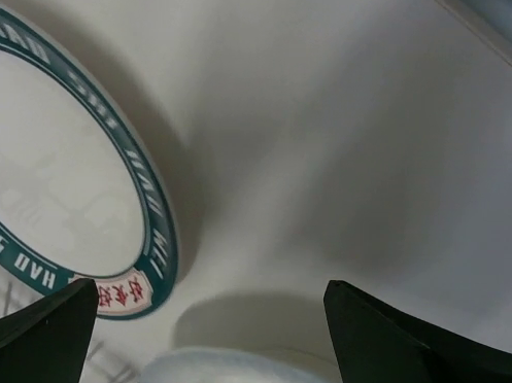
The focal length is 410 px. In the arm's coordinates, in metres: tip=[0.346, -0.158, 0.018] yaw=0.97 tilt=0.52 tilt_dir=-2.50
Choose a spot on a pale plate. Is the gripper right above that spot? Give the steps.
Pale plate: pixel (18, 142)
Where the gripper would land: (246, 236)
Error right in the image ~ -0.123 m
Error up in the image ~ 0.017 m
Image right, in the arm's axes = (cos(yaw), sin(yaw)) = (cos(0.97), sin(0.97)) = (0.565, 0.825)
Image up, in the arm's axes = (-sin(yaw), cos(yaw)) = (-0.825, 0.565)
Move = error right * image right + error up * image up = -0.123 * (0.565, 0.825) + 0.017 * (-0.825, 0.565) = (-0.084, -0.092) m
Target = tip + move = (0.346, -0.158) + (-0.084, -0.092) = (0.262, -0.250) m
Length of the move = sqrt((-0.084)**2 + (-0.092)**2) = 0.125 m
Lined up (within 0.02 m)? 0.125 >= 0.02, so no
